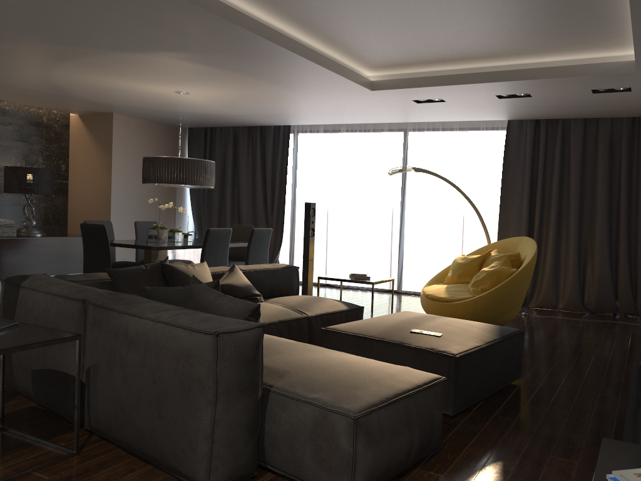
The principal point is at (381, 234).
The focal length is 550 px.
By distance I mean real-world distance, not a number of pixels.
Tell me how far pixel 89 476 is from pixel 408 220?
6.29 metres

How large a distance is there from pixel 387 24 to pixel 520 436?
3174 millimetres

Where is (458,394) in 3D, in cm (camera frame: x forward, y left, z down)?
(321, -45, 93)

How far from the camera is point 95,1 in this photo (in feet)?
12.0

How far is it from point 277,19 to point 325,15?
0.41m

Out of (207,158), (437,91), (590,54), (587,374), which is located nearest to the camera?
(587,374)

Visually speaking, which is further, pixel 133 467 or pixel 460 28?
pixel 460 28

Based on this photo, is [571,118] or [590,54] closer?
[590,54]

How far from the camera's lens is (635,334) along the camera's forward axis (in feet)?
19.5

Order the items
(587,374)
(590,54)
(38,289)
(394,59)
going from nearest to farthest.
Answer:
(38,289) < (587,374) < (590,54) < (394,59)

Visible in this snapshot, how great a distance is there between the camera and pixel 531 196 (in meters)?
7.39

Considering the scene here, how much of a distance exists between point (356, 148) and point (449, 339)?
5.55 meters

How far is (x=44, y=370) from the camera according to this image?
295 cm

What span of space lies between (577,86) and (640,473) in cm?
471

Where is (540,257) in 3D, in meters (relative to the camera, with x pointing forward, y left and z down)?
(7.40, -2.14, 0.30)

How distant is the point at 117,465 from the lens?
2.47m

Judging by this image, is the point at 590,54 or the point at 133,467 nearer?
the point at 133,467

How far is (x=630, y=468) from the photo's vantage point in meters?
1.37

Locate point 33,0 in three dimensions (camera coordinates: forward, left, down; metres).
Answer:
(3.67, 2.31, -1.56)

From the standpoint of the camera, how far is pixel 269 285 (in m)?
4.85

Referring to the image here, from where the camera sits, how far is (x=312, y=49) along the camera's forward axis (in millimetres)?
5077

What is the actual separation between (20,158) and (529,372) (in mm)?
7510

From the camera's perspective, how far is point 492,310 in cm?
524
